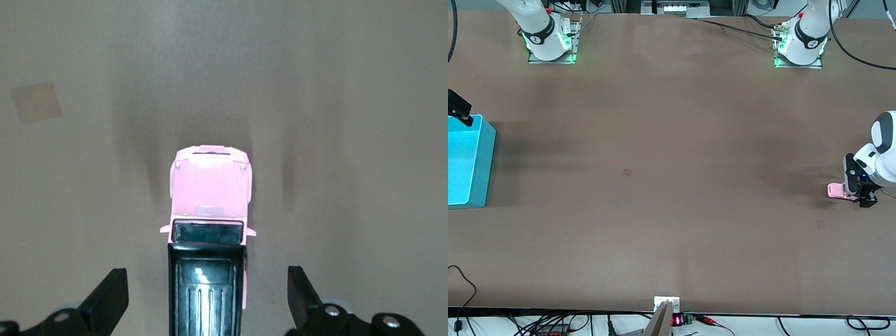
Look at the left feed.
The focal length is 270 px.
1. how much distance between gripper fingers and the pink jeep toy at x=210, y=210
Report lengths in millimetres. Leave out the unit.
43
